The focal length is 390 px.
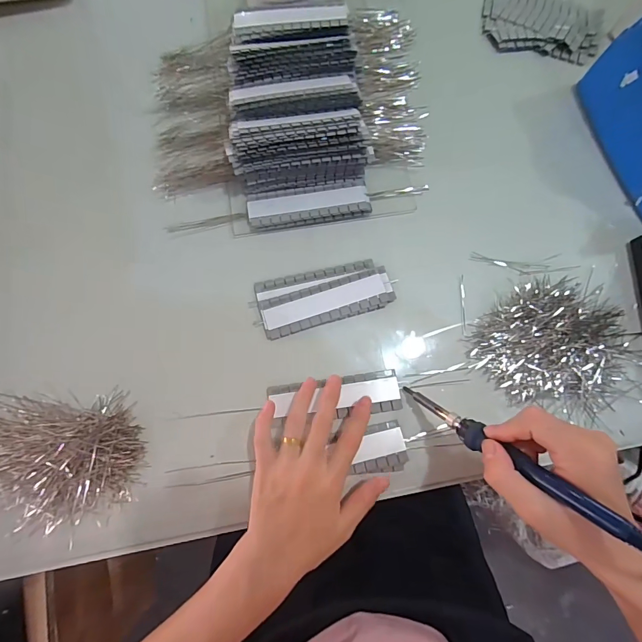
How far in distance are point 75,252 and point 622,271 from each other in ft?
2.06

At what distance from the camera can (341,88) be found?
404 millimetres

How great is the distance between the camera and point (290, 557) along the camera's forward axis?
11.77 inches

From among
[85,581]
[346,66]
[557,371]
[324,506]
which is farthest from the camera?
[85,581]

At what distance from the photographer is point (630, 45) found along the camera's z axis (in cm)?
39.3

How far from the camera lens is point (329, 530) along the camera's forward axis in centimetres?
31.6

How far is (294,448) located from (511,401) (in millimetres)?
219

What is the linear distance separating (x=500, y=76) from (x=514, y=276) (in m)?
0.26

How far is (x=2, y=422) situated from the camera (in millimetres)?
361

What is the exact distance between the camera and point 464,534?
1.643ft

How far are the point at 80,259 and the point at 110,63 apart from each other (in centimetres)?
28.5

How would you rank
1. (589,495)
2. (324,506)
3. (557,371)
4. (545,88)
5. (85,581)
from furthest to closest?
(85,581), (545,88), (557,371), (324,506), (589,495)

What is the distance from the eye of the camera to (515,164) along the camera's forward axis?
0.45 metres

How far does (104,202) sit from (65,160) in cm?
7.0

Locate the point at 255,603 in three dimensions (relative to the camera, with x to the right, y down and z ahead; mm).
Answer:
(-49, 210, 287)

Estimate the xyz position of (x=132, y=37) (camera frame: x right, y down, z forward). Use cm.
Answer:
(-25.7, -38.6, 52.5)

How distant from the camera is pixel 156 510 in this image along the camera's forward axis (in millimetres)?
352

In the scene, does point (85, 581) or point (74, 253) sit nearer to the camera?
point (74, 253)

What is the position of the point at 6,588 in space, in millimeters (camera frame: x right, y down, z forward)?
(-477, 406, 584)

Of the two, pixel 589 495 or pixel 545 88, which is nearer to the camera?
pixel 589 495

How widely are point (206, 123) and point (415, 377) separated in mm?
362

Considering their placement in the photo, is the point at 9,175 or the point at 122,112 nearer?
the point at 9,175

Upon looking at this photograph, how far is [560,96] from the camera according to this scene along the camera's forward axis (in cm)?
46.1
